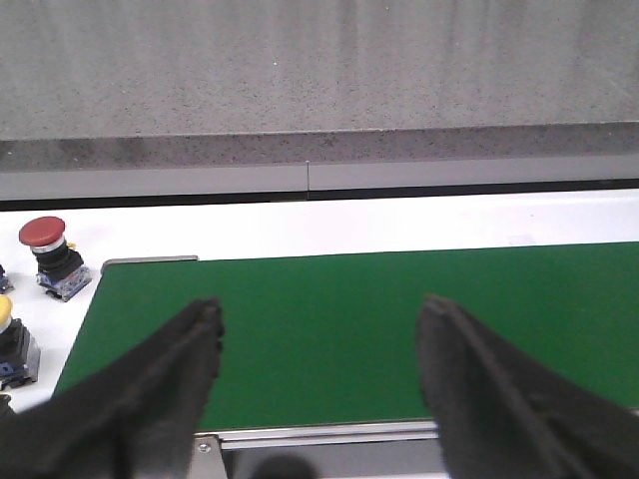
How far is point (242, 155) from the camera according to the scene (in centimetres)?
54.2

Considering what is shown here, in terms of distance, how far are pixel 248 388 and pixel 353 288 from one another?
0.370ft

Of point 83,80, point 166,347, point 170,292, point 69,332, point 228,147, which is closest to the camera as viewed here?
point 166,347

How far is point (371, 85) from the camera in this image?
614mm

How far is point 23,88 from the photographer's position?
2.018 ft

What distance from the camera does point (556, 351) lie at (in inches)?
13.18

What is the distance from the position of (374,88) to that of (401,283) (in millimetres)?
304

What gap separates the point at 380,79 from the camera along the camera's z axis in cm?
62.7

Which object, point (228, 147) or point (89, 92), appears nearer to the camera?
point (228, 147)

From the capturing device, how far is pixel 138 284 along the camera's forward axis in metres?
0.392

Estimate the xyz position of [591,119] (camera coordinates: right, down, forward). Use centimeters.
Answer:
(29.5, -10.7, 53.7)

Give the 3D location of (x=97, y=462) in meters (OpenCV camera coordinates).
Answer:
(-0.030, 0.033, 0.066)

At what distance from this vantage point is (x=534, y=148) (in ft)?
1.805

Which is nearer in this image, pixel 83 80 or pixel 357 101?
pixel 357 101

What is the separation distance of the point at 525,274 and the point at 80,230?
0.460 m

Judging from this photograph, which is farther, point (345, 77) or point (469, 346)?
point (345, 77)

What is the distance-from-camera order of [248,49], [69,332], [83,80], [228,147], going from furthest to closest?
1. [248,49]
2. [83,80]
3. [228,147]
4. [69,332]

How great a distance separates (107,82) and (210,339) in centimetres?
61.4

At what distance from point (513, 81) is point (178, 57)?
1.476ft

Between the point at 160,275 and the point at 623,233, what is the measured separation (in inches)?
18.71

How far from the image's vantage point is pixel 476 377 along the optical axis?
86 mm

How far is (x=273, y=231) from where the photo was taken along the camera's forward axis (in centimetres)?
54.5

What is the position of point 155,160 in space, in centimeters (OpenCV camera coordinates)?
(-18.3, -6.3, 54.3)
